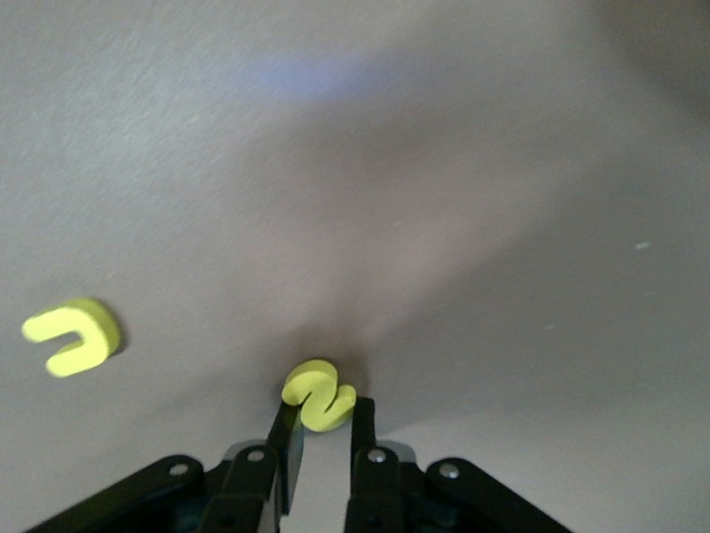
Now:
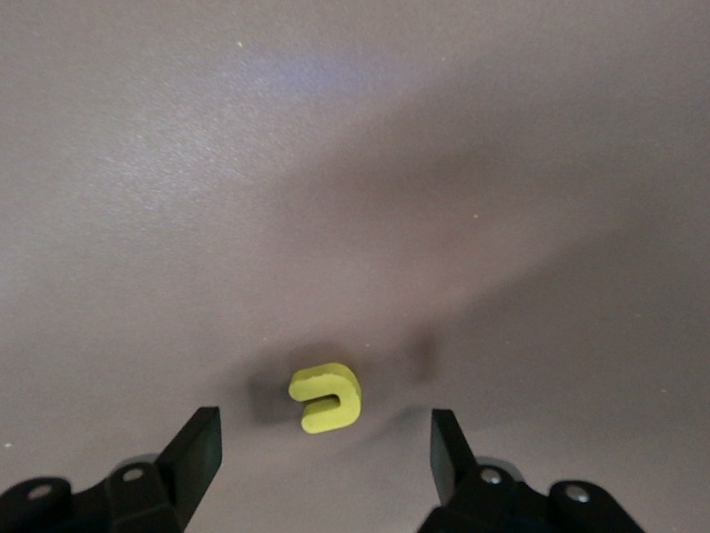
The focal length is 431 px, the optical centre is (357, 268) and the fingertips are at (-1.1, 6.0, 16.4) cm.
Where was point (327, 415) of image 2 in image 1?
[72, 356]
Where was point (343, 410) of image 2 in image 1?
[87, 350]
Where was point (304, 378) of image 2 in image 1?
[38, 315]
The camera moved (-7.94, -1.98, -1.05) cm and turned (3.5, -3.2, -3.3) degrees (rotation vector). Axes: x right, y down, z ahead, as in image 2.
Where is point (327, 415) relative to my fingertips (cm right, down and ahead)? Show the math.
In image 1: (72, 356)
Lens distortion: small
Without the rotation = (72, 356) rotated by (-3.5, 3.2, 3.3) degrees = (97, 365)
Shift in x = 97 − 327 = -230 px
Pixels from centre = 97 − 357 = -260 px
Depth = (focal length × move right − pixels from centre × move ahead) / shift = (431 × (-7.94) − (-260) × (-1.05)) / (-230) = (-3422.14 − 273) / (-230) = -3695.14 / (-230) = 16.1 cm
Right of the camera = (x − centre x) × depth / focal length = (327 − 357) × 16.1 / 431 = -1.1 cm
Down from the camera = (y − centre y) × depth / focal length = (415 − 268) × 16.1 / 431 = 5.5 cm
From the fingertips = (right, down, depth) − fingertips = (-1.1, 5.5, 16.1) − (-1.1, 6.0, 16.4) = (0.0, -0.5, -0.3) cm
Would closing now pinch that exact spot? yes
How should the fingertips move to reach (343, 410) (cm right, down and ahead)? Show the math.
In image 1: (87, 350)
Lens distortion: small
Without the rotation = (87, 350) rotated by (-3.5, 3.2, 3.3) degrees = (112, 360)
Shift in x = 112 − 343 = -231 px
Pixels from centre = 112 − 357 = -245 px
Depth = (focal length × move right − pixels from centre × move ahead) / shift = (431 × (-7.94) − (-245) × (-1.05)) / (-231) = (-3422.14 − 257.25) / (-231) = -3679.39 / (-231) = 15.9 cm
Right of the camera = (x − centre x) × depth / focal length = (343 − 357) × 15.9 / 431 = -0.5 cm
Down from the camera = (y − centre y) × depth / focal length = (410 − 268) × 15.9 / 431 = 5.2 cm
From the fingertips = (right, down, depth) − fingertips = (-0.5, 5.2, 15.9) − (-1.1, 6.0, 16.4) = (0.6, -0.8, -0.5) cm
Would closing now pinch that exact spot? yes
